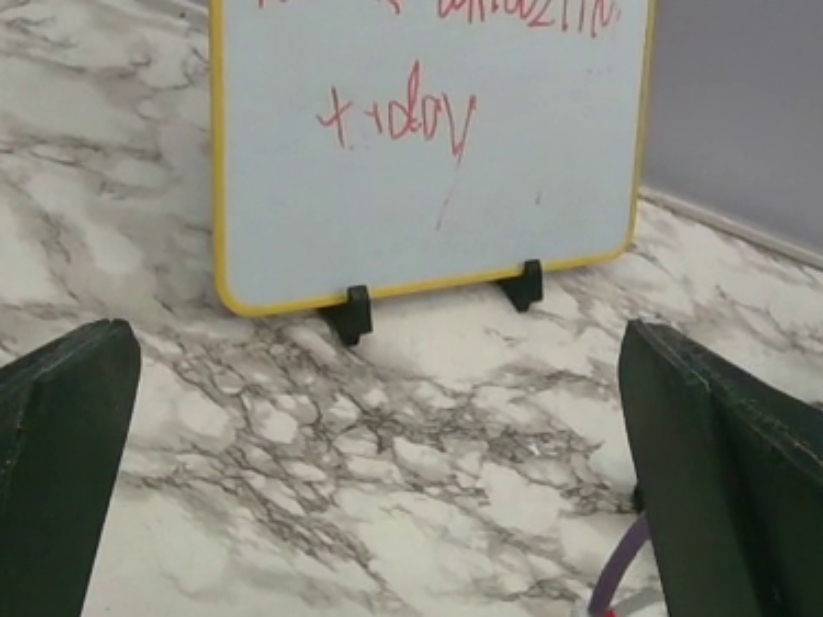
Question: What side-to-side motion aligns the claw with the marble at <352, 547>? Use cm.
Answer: 2.8 cm left

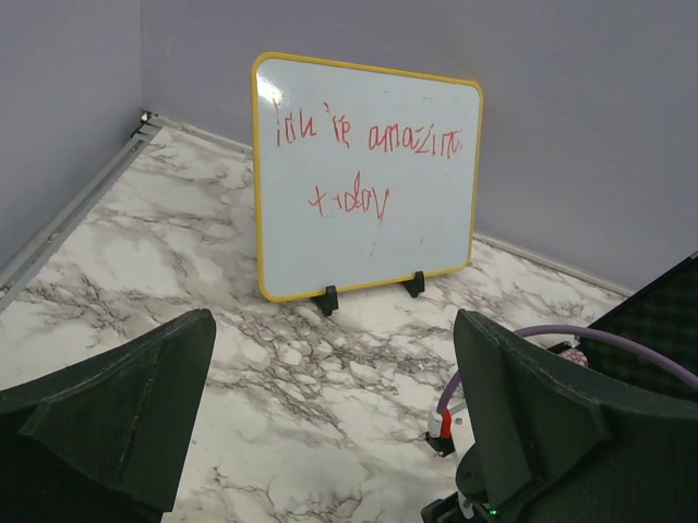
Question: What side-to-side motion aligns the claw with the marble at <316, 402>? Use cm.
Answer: 3.3 cm left

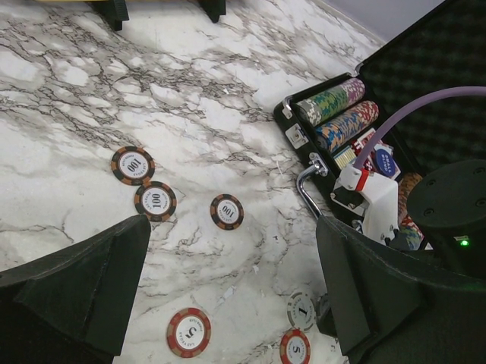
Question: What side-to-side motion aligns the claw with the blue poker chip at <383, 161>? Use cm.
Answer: 22.5 cm right

